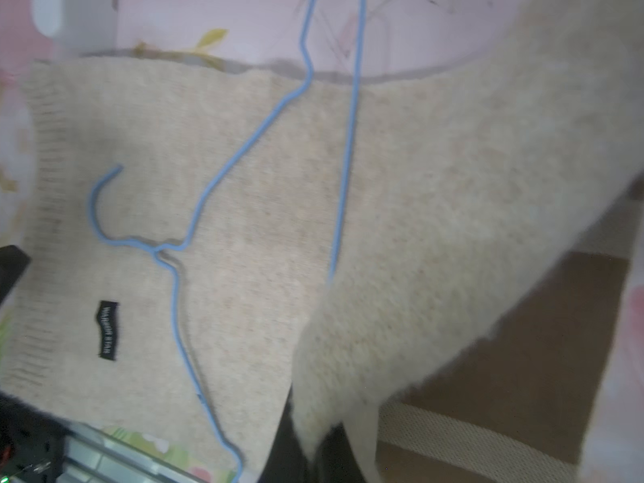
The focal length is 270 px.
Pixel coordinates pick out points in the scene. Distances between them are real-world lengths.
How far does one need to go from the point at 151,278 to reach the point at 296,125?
0.159 m

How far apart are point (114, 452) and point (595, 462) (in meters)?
0.404

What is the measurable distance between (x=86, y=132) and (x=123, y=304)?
13.8 cm

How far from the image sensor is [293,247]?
18.6 cm

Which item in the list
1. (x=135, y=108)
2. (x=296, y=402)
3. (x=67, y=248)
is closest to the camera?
(x=296, y=402)

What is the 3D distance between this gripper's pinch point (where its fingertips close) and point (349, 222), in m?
0.105

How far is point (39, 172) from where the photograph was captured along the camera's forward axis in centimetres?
22.1

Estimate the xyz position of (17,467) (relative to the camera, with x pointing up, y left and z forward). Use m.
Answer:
(-0.231, 0.333, 0.279)

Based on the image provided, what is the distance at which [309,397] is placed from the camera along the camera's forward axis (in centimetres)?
8.0

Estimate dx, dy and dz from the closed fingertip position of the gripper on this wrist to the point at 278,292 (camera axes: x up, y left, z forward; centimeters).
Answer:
(1.6, 2.6, 9.4)

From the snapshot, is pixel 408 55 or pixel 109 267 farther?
pixel 109 267

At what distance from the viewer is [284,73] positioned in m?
0.210

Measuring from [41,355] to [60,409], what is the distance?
48mm

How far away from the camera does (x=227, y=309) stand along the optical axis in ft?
0.650

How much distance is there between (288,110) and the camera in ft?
0.589

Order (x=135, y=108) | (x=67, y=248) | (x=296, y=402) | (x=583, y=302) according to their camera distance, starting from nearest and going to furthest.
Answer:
(x=296, y=402), (x=583, y=302), (x=135, y=108), (x=67, y=248)

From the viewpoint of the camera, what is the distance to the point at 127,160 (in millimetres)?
208

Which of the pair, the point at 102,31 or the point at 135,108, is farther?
the point at 102,31

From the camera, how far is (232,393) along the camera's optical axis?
0.665 feet

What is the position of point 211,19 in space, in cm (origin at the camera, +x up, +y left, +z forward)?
(17.3, 9.3, 21.8)

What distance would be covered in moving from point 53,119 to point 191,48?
5.16 inches

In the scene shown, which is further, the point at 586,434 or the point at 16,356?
the point at 16,356

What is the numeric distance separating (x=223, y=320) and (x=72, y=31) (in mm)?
249

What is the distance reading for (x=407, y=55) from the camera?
0.631 ft

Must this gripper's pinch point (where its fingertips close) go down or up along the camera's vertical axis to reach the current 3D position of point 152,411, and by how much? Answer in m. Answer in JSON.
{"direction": "down", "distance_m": 0.082}

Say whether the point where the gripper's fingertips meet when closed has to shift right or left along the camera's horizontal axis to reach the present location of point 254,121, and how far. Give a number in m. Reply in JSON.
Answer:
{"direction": "left", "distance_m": 0.042}

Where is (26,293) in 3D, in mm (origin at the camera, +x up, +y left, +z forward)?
(-43, 264, 226)
